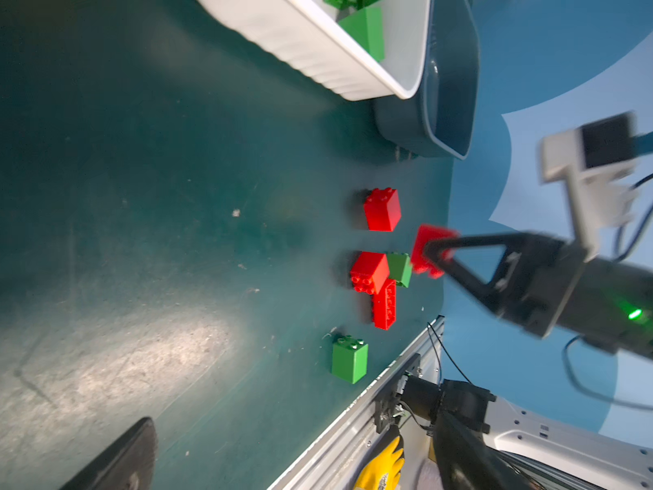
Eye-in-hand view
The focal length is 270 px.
the small green lego @ (349,349) range from camera	321 mm
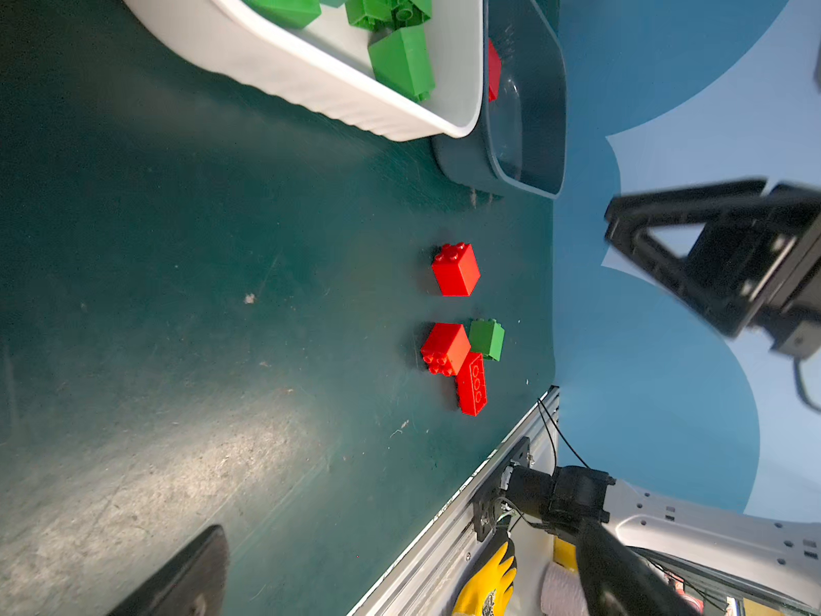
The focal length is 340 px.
the small green lego @ (399,54) range from camera	246 mm
